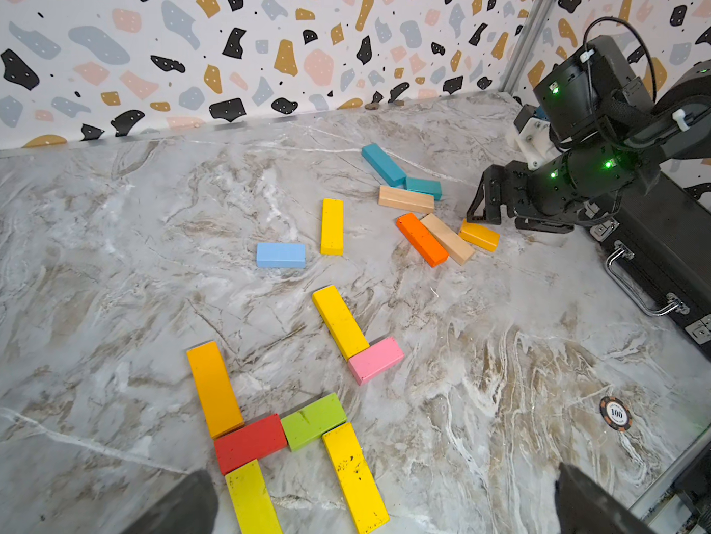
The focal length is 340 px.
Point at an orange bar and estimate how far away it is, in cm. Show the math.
Position in the image: (414, 230)
Opposite edges: (402, 216), (442, 262)
Size in the image = √((442 - 402)² + (262 - 216)²) = 61 px
Real size ≈ 8.9 cm
Depth = focal length · real size / size in the image = 340 · 8.9 / 61 = 49.6 cm
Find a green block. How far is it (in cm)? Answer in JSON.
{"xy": [320, 417], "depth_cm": 34.5}
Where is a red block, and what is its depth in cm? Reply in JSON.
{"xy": [255, 440], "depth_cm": 32.3}
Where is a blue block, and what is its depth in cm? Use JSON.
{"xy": [374, 154], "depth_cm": 57.4}
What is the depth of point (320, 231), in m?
0.484
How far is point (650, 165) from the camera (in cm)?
30.1
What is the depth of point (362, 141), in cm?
61.2
